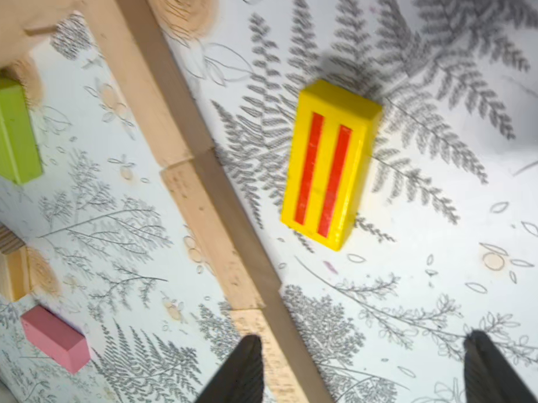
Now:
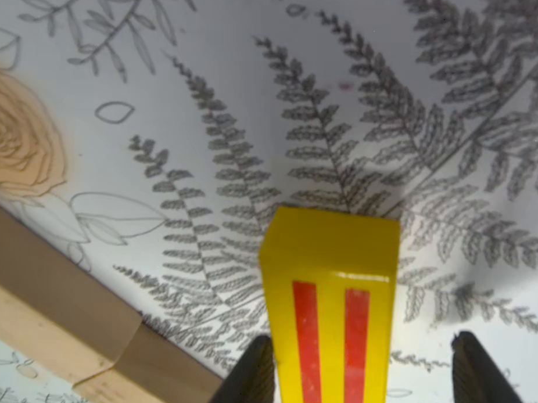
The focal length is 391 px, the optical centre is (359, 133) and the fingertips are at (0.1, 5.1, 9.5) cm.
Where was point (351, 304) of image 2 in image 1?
[340, 138]
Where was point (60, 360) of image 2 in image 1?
[162, 147]
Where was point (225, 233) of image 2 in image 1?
[282, 92]
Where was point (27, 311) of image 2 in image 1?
[161, 104]
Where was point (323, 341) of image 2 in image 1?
[318, 164]
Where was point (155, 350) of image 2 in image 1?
[214, 168]
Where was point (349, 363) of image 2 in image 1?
[329, 188]
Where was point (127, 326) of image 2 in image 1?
[204, 143]
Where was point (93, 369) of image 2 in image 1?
[179, 158]
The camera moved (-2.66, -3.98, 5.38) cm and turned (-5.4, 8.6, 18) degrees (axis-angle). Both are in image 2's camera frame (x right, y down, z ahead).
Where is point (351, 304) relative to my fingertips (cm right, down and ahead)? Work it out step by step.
In image 1: (340, 138)
Lens distortion: small
Without the rotation = (340, 138) rotated by (5.4, -8.6, -18) degrees = (278, 116)
Disparity in y = 116 - 304 = -188 px
Pixels from centre = 116 - 133 = -17 px
Depth = (focal length × move down - pixels from centre × move ahead) / disparity = (391 × (-3.98) - (-17) × 5.38) / (-188) = (-1556.18 - (-91.46)) / (-188) = -1464.72 / (-188) = 7.8 cm
Right of the camera ≈ -0.1 cm
Down from the camera ≈ 3.2 cm
From the fingertips = (right, down, depth) - fingertips = (-0.1, 3.2, 7.8) - (0.1, 5.1, 9.5) = (-0.2, -1.9, -1.7) cm
If I closed now, would that point be between the fingertips? no
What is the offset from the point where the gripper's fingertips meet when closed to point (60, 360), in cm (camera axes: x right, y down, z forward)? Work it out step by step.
In image 1: (162, 147)
Lens distortion: small, but non-square pixels can throw off triangulation
Depth by eye ≈ 11.1 cm
Right of the camera ≈ -8.5 cm
Down from the camera ≈ 6.0 cm
From the fingertips = (right, down, depth) - fingertips = (-8.5, 6.0, 11.1) - (0.1, 5.1, 9.5) = (-8.6, 0.9, 1.6) cm
If I closed now, would that point be between the fingertips? no
